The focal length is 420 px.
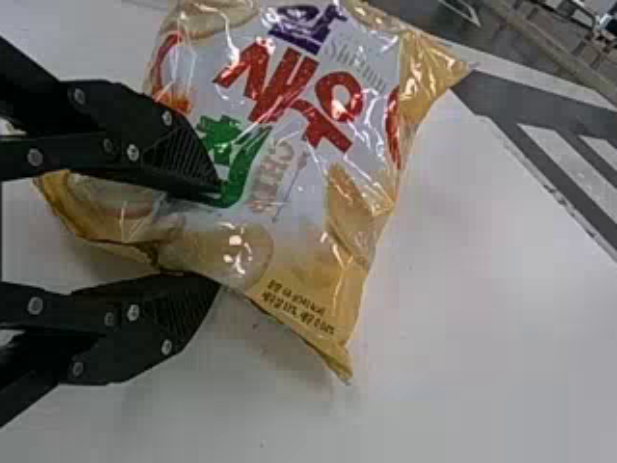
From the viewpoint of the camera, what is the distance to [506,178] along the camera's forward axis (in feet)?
1.415

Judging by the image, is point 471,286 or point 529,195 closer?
point 471,286

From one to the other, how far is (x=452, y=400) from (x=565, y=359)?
0.112 metres

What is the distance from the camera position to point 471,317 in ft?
0.868

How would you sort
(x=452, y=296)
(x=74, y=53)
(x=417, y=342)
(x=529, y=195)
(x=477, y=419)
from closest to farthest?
(x=477, y=419) → (x=417, y=342) → (x=452, y=296) → (x=74, y=53) → (x=529, y=195)

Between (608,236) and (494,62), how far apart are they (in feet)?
8.365

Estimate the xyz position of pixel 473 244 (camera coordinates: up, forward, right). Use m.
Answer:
(-0.010, 0.324, 0.132)

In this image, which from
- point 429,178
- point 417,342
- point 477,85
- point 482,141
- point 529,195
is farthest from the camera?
point 477,85

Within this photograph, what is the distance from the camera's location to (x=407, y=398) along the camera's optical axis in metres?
0.207

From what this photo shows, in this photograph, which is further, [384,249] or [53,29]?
[53,29]

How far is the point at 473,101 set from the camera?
2.992 meters

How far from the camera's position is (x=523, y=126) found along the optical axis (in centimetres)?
305.1

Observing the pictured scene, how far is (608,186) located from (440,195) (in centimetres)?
331.0

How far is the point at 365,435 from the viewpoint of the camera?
0.188 metres

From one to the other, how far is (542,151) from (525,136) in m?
0.185

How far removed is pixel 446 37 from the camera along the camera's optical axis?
4.012 metres

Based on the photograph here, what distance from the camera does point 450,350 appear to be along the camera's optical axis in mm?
239

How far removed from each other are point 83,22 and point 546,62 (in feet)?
21.149

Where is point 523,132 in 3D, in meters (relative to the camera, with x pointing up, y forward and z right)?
(0.740, 2.955, 1.596)

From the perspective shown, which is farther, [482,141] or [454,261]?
[482,141]

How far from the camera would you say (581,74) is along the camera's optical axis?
5591 mm

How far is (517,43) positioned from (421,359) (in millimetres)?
6556

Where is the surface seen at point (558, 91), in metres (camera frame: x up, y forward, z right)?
(1.574, 4.409, 2.798)
